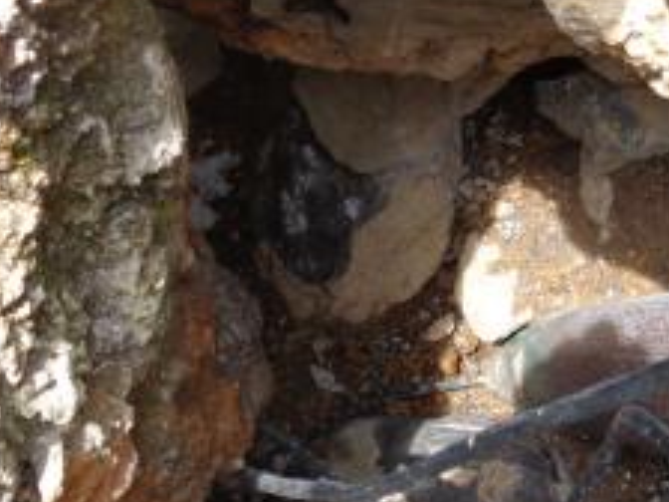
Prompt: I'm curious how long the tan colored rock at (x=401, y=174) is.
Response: 163 millimeters

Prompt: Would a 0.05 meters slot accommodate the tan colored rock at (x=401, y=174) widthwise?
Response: no

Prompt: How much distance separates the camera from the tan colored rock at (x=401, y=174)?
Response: 1230 millimeters

